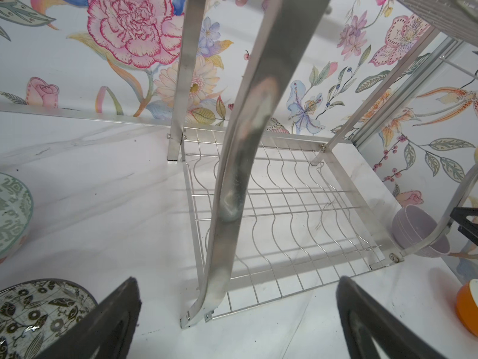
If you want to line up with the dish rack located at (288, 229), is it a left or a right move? right
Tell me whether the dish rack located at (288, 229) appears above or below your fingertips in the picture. Above.
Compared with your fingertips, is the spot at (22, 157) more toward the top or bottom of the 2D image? Top.
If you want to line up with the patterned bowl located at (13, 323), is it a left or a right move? left
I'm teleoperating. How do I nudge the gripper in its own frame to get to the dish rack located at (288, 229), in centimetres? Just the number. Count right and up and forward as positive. 10.1, -18.1, 24.7
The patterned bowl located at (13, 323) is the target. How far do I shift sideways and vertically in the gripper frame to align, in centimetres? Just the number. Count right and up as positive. -21.3, -11.7
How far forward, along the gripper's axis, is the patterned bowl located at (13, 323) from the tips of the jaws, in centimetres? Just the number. 5.3
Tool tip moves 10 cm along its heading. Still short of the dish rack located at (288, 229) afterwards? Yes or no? Yes.
